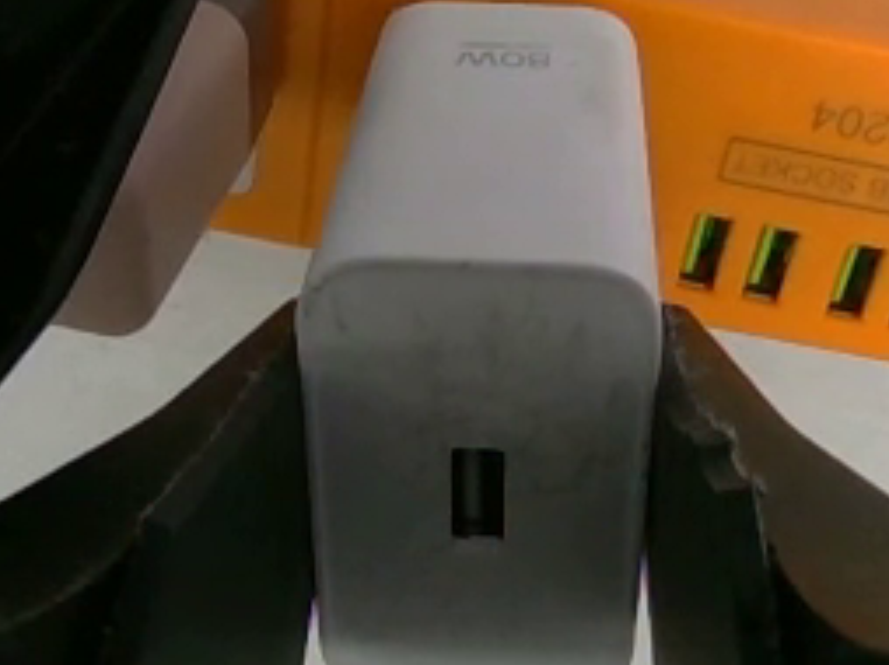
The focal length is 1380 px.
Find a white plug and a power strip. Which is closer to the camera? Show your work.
White plug: at (481, 313), depth ≈ 11.9 cm
Power strip: at (869, 127), depth ≈ 17.9 cm
Compare the depths: 11.9 < 17.9
Closer to the camera: white plug
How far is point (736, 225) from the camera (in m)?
0.188
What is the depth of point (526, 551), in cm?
12.9
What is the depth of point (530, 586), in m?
0.131
